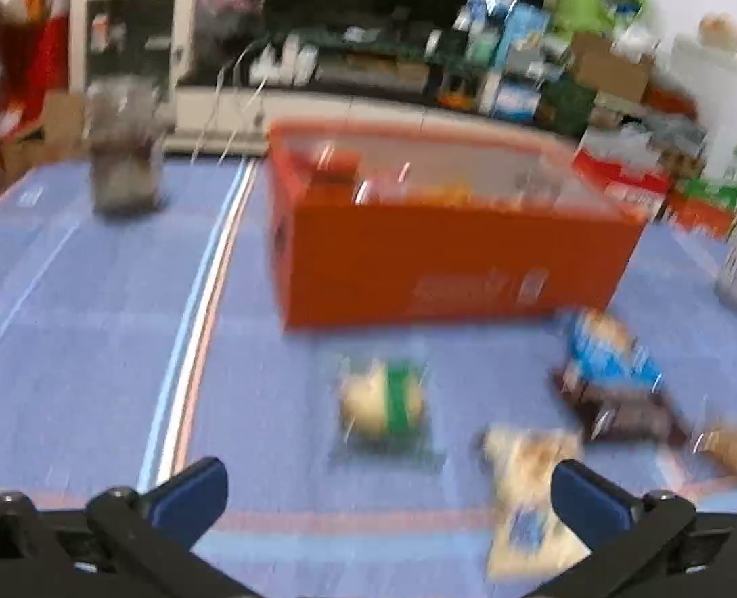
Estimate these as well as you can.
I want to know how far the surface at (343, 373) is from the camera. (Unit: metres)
0.30 m
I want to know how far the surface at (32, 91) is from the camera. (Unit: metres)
1.38 m
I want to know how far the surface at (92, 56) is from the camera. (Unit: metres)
1.48 m
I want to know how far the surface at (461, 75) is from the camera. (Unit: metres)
1.63 m
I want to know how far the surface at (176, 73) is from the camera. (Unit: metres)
1.53 m
